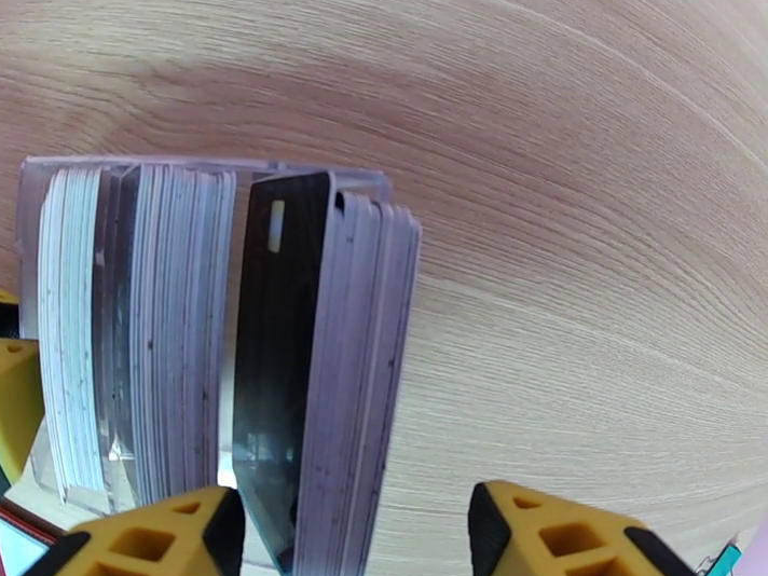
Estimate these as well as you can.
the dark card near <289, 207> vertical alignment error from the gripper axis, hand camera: Up by 2.2 in.
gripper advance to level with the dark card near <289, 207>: 1.2 in.
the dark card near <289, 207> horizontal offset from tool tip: Left by 0.6 in.
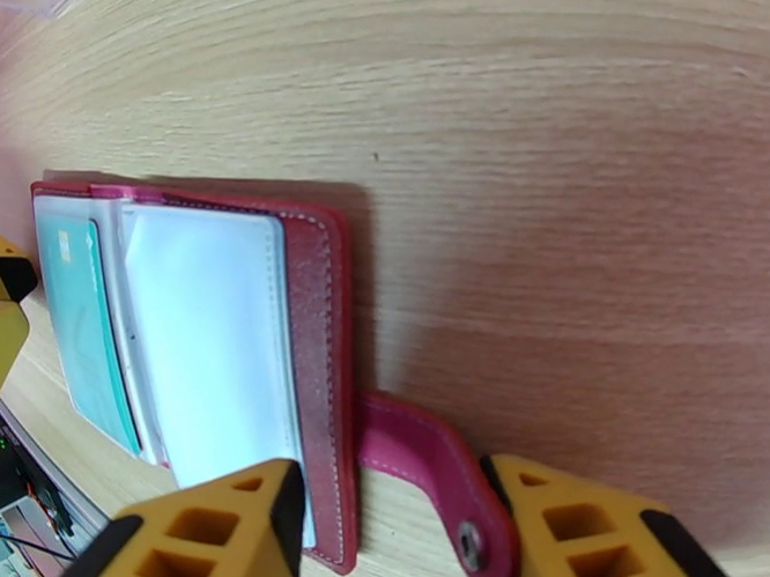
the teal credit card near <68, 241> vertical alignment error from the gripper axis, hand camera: Up by 0.8 in.
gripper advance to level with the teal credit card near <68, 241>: 2.6 in.
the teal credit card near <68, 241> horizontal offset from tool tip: Left by 4.3 in.
